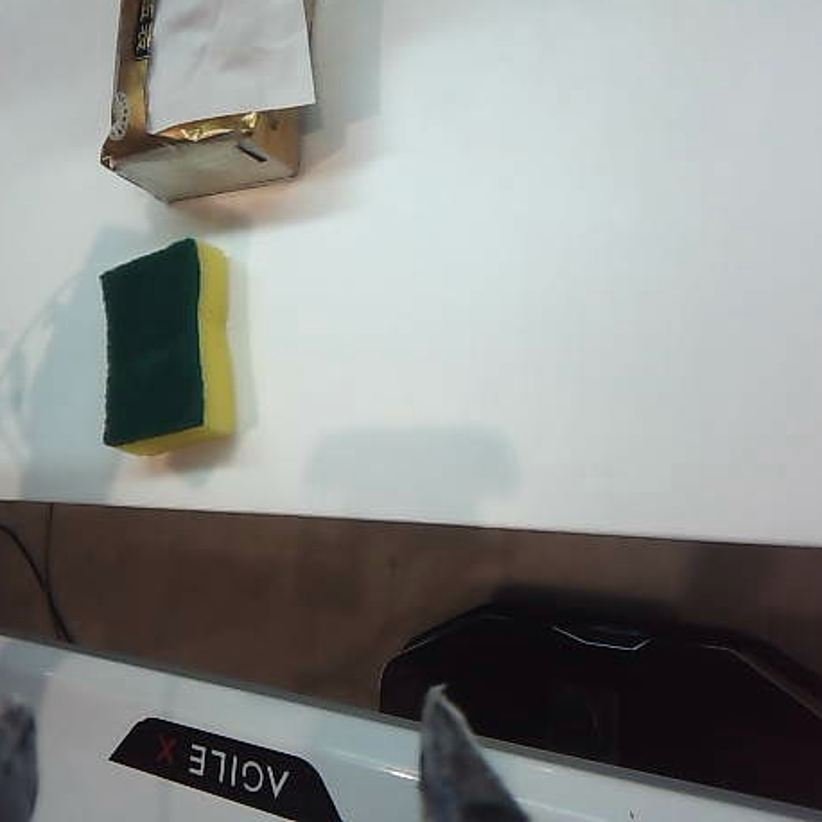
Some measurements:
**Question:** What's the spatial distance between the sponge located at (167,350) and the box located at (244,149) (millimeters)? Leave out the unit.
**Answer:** 109

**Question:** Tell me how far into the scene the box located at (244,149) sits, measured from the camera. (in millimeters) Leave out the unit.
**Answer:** 406

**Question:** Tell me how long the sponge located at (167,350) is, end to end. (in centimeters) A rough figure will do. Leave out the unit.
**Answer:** 11

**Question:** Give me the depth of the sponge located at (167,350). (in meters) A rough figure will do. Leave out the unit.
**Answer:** 0.42

